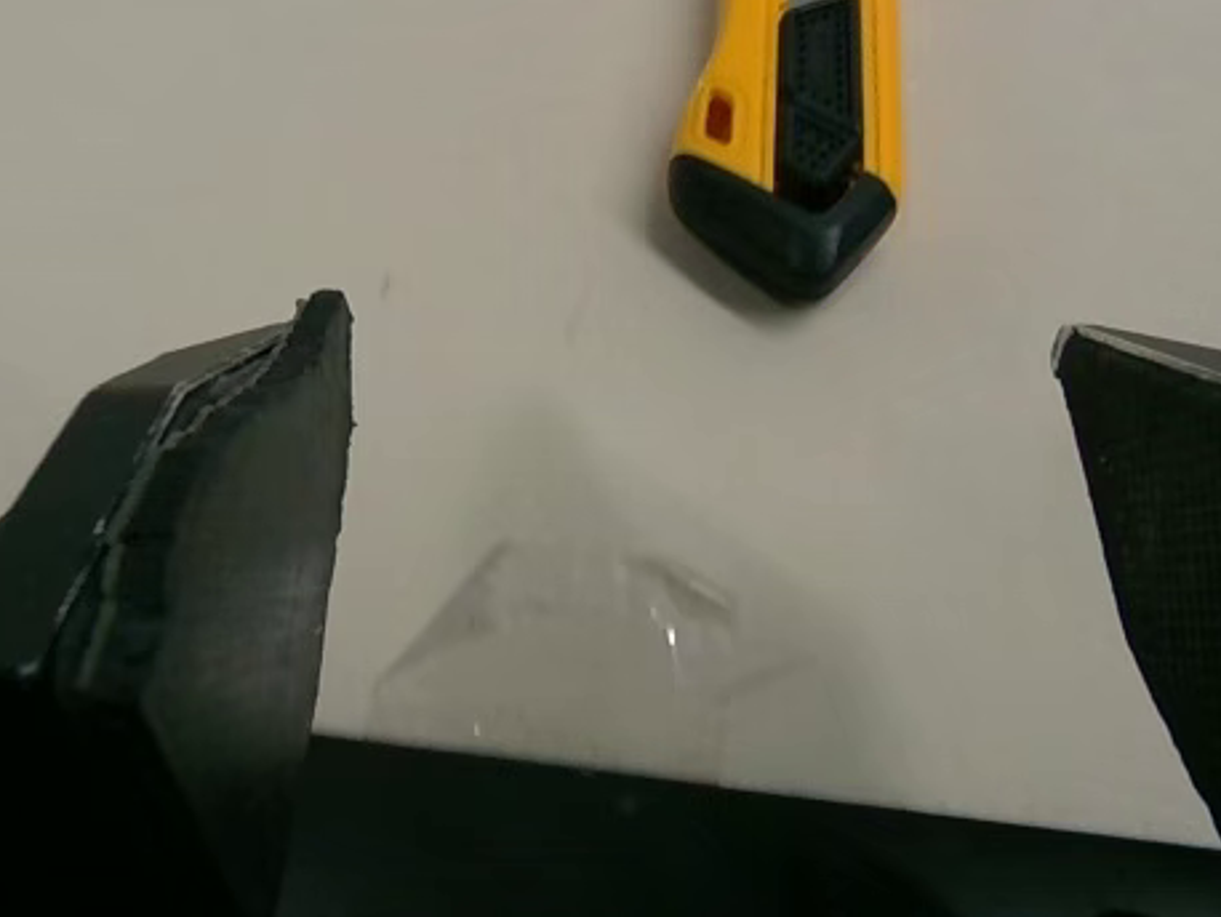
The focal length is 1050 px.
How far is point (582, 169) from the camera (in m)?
0.163
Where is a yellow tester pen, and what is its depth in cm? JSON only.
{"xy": [785, 169], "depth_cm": 15.2}
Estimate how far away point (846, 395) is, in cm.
15.0
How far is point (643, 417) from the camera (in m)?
0.146
